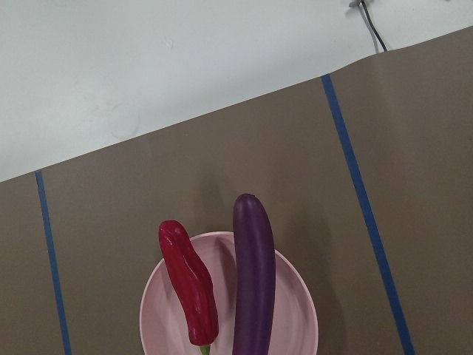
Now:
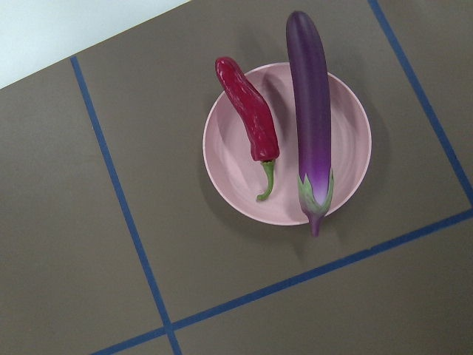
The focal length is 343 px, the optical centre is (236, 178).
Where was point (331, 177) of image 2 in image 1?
out of view
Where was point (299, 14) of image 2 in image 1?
[248, 199]
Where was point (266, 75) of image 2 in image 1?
[218, 238]
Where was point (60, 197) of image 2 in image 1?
[9, 316]
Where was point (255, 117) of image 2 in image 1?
[191, 300]
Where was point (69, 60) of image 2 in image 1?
[33, 173]
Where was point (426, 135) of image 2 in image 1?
[388, 340]
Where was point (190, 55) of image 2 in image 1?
[149, 192]
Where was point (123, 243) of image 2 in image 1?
out of view
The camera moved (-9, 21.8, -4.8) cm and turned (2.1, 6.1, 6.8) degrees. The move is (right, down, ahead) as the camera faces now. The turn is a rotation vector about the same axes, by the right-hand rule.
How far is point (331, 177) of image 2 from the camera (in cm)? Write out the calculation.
In image 1: out of view, so can't triangulate
Depth by eye ≈ 38.1 cm
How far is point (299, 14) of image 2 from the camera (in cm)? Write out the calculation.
In image 1: (248, 199)
Lens distortion: small
Without the rotation = (248, 199) rotated by (-2.1, -6.1, -6.8) degrees = (215, 212)
Parallax in y = 212 - 14 = 198 px
Pixels from centre = 212 - 178 = 34 px
Depth = (focal length · move down - pixels from centre · move ahead) / parallax = (343 · 21.8 - 34 · (-4.8)) / 198 = (7477.4 - (-163.2)) / 198 = 7640.6 / 198 = 38.6 cm
